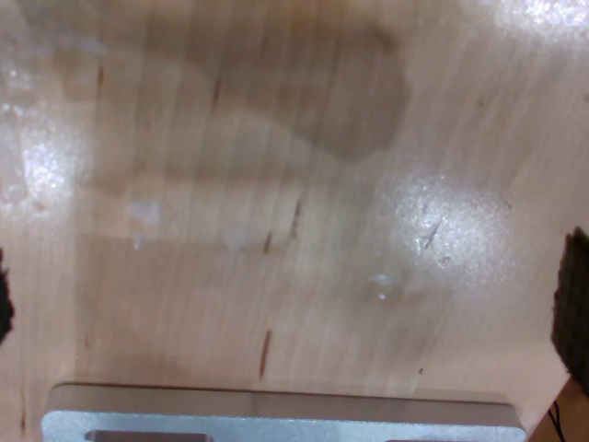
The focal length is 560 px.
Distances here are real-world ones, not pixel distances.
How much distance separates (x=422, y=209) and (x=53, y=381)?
3.65 inches

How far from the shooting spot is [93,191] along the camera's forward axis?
0.106 meters

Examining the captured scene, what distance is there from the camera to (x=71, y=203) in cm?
10.6

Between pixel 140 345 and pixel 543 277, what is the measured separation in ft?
0.304

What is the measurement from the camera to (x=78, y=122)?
0.322ft

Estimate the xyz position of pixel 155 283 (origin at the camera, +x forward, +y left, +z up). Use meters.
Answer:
(0.118, 0.031, -0.014)

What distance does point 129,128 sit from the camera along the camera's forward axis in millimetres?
100

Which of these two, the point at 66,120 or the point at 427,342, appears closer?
the point at 66,120

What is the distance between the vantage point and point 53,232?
0.109 m

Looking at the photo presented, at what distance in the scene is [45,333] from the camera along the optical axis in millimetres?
123

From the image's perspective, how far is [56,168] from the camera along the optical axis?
0.102m

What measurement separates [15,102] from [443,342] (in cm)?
10.4

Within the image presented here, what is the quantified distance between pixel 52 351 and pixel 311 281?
0.060 m

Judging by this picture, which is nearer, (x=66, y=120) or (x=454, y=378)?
(x=66, y=120)

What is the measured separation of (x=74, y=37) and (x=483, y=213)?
8.4 cm

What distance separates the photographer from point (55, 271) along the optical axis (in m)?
0.114

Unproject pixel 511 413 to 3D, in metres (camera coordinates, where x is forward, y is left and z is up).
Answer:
(0.150, -0.056, -0.052)

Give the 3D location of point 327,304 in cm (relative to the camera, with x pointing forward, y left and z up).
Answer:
(12.6, -0.6, -1.9)

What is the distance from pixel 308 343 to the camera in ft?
0.433

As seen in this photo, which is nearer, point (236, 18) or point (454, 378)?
point (236, 18)

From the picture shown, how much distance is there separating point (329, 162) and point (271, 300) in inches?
1.40
